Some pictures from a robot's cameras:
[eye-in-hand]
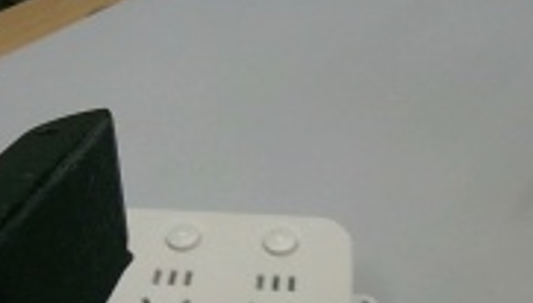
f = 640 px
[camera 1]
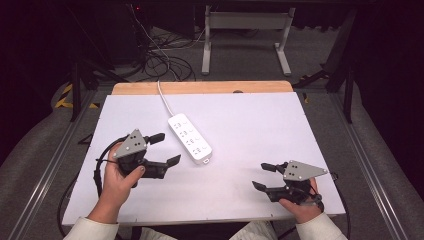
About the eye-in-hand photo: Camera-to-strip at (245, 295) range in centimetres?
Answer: Looks like 25.5 cm.
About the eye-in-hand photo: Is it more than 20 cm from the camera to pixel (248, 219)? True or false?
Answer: true
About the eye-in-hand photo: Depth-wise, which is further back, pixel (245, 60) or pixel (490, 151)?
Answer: My answer is pixel (245, 60).
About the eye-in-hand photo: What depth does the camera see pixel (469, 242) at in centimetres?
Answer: Maybe 30.9 cm.
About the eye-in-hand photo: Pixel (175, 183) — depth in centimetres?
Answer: About 35.1 cm from the camera.
